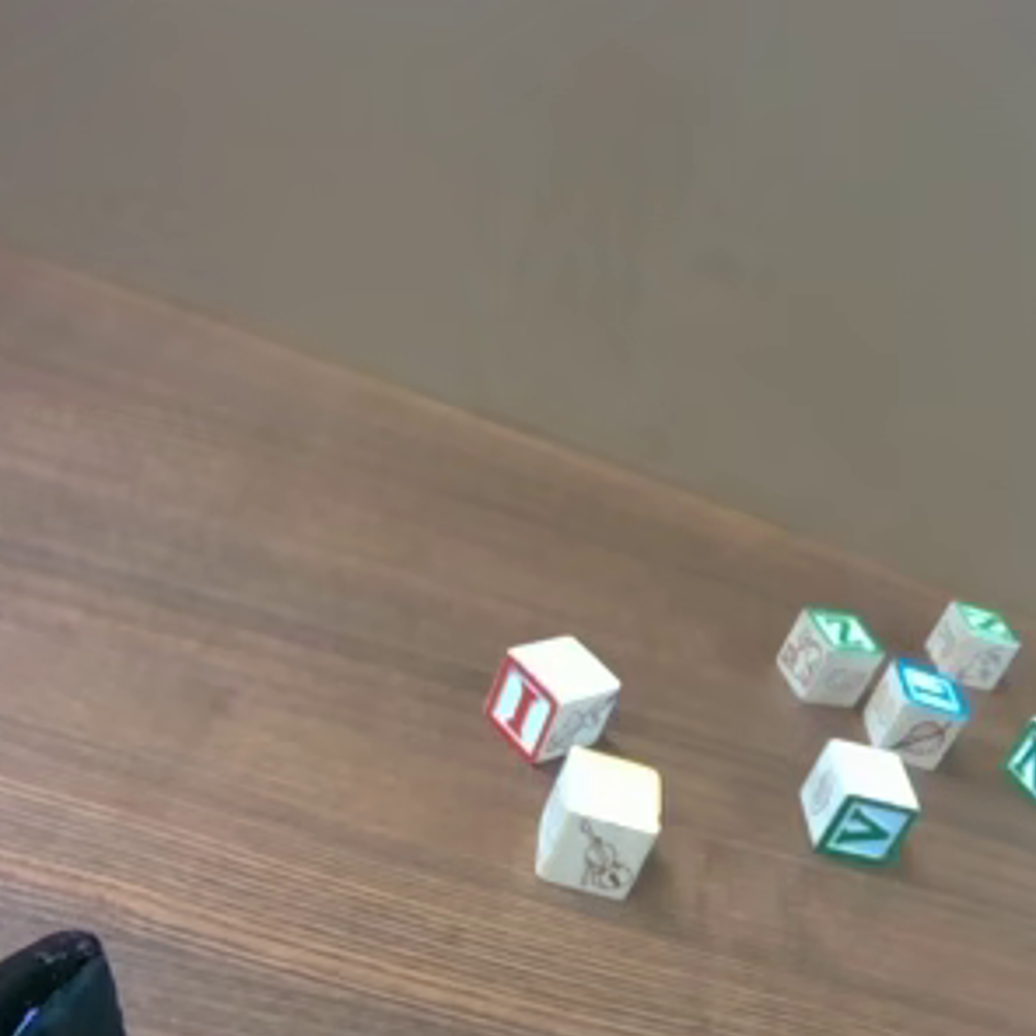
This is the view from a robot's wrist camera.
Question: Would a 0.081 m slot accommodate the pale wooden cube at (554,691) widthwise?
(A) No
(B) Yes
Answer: (B) Yes

